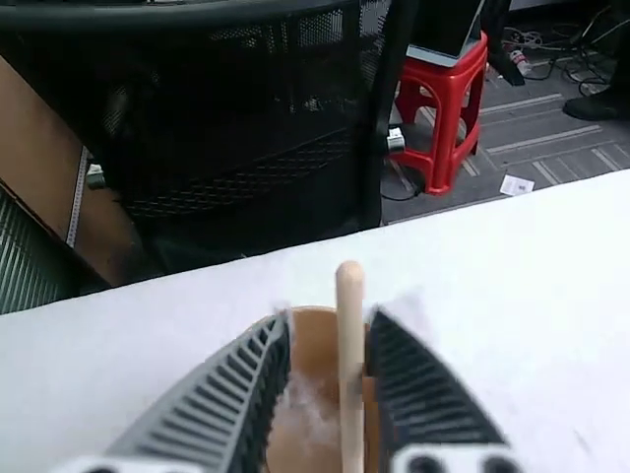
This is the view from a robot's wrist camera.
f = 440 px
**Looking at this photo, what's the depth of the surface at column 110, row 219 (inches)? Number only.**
56.0

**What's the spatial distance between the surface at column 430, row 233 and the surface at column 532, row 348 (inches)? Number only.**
5.7

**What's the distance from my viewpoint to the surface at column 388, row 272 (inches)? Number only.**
16.9

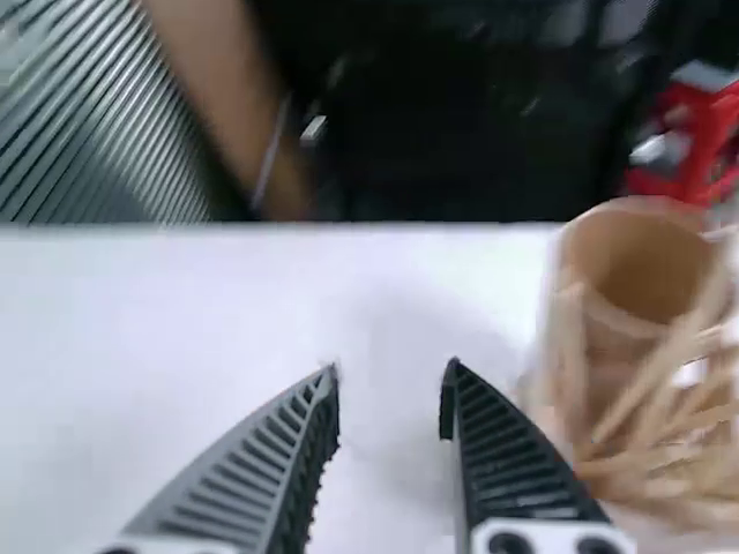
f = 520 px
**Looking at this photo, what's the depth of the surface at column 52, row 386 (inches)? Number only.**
16.2

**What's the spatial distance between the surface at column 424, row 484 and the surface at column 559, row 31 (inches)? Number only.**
20.9

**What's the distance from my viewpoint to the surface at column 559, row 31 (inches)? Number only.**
23.9

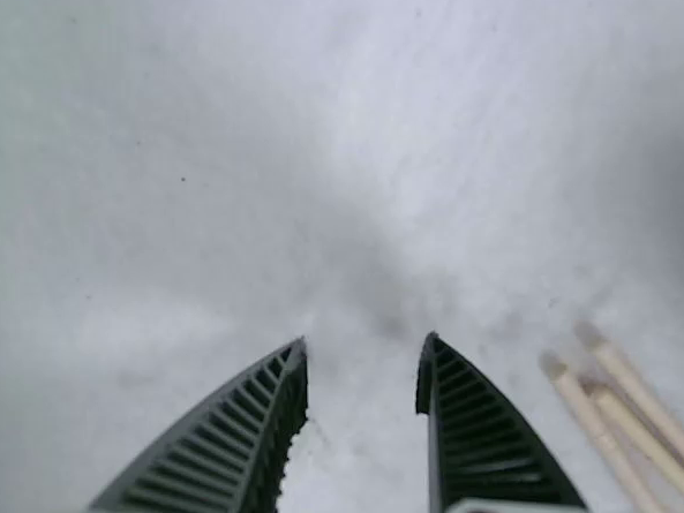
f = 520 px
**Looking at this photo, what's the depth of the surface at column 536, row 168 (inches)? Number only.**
5.2

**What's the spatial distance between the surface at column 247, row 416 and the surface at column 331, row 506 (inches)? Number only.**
2.5

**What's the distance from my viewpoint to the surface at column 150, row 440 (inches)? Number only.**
5.7

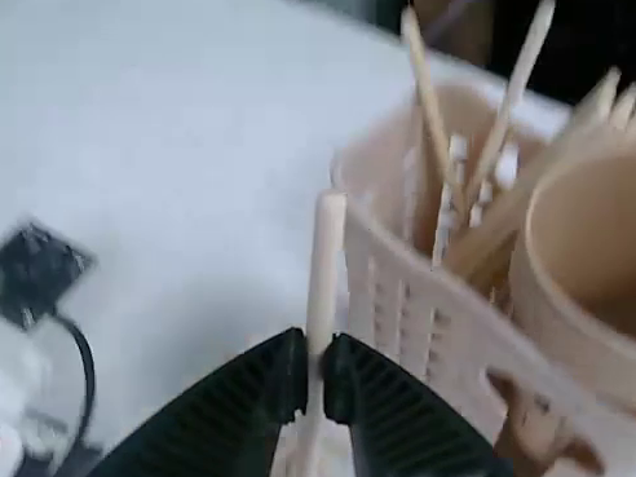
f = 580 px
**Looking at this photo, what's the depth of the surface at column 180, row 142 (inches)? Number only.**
18.2

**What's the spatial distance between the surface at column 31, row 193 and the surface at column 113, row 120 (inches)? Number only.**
3.4

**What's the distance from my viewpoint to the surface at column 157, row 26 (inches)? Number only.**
21.2

